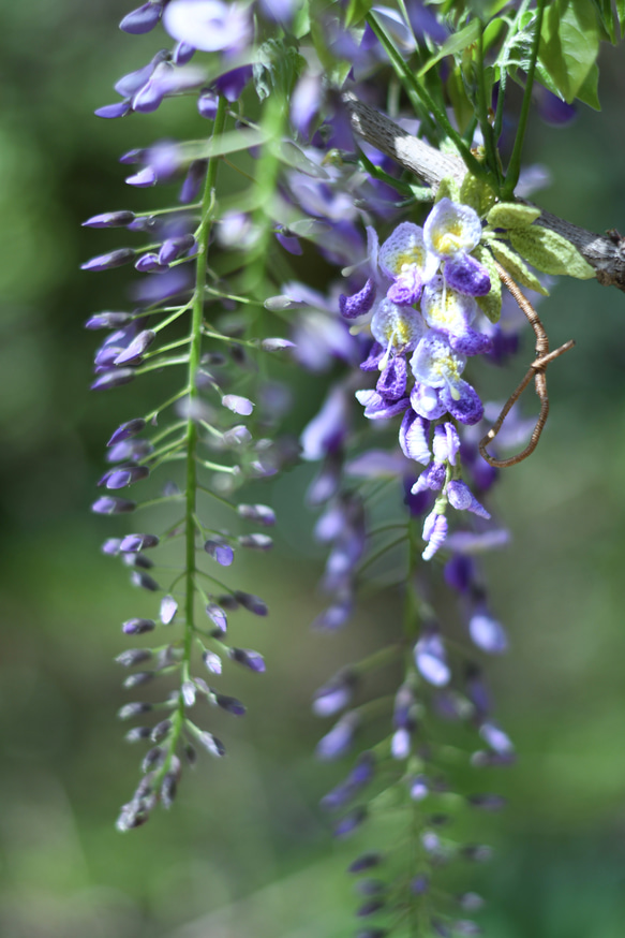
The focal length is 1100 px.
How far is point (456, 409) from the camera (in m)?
0.278
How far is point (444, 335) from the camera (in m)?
0.279
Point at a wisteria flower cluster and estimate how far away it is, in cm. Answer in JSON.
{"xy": [427, 348], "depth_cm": 27.9}
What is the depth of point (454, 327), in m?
0.276
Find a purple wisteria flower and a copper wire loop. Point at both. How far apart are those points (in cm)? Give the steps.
Purple wisteria flower: pixel (457, 246), depth ≈ 27.8 cm
Copper wire loop: pixel (531, 372), depth ≈ 29.6 cm
Offset across the image ≈ 3.8 cm
Depth offset = 29.6 − 27.8 = 1.8 cm
Distance = √(offset across the image² + depth offset²) = √(3.8² + 1.8²) = 4.2 cm
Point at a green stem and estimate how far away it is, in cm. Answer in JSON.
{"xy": [191, 425], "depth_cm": 31.8}
